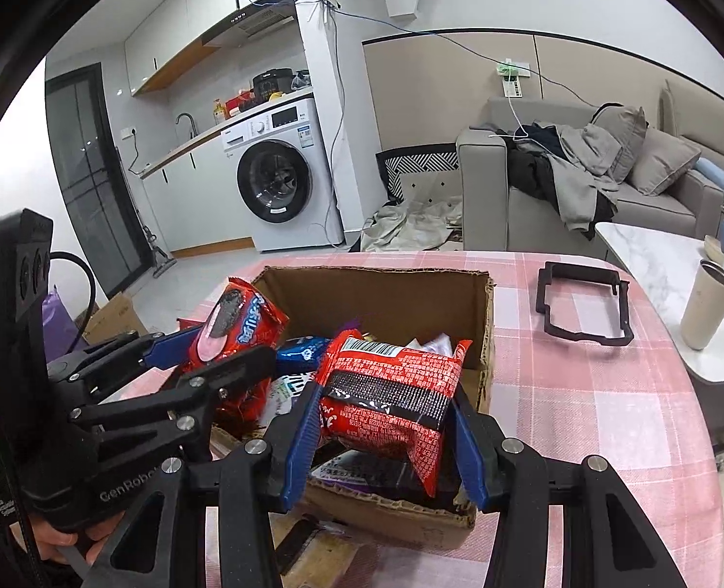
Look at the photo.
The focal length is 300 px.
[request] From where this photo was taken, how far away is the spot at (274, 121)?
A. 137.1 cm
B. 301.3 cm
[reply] A.
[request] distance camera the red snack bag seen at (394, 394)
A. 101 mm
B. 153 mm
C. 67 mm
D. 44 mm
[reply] A.
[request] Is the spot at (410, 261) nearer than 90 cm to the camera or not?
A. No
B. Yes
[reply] B.
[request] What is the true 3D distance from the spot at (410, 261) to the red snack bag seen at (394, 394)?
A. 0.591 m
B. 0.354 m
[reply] B.
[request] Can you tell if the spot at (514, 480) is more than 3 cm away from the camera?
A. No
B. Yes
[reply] B.
